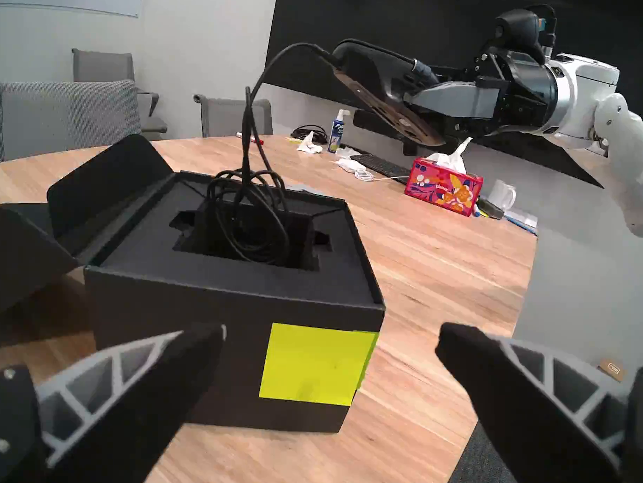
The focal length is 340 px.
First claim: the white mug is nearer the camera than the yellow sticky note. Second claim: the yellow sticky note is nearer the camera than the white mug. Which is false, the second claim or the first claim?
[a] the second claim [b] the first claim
b

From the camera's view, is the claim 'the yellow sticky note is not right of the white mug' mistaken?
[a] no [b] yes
a

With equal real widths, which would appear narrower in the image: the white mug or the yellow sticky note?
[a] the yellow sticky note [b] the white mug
b

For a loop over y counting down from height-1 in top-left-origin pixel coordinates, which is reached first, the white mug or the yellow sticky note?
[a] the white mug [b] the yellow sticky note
b

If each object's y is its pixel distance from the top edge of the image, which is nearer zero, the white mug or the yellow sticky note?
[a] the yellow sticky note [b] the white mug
b

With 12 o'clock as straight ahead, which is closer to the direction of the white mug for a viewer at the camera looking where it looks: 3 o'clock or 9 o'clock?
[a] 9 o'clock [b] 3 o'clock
b

